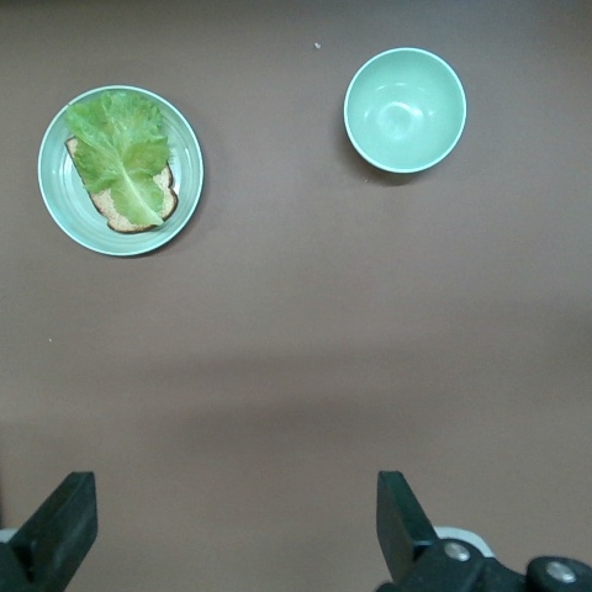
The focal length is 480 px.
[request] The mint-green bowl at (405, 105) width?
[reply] Edge to edge, the mint-green bowl at (405, 105) spans 0.133 m.
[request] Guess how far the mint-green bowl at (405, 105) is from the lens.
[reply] The distance from the camera to the mint-green bowl at (405, 105) is 0.561 m.
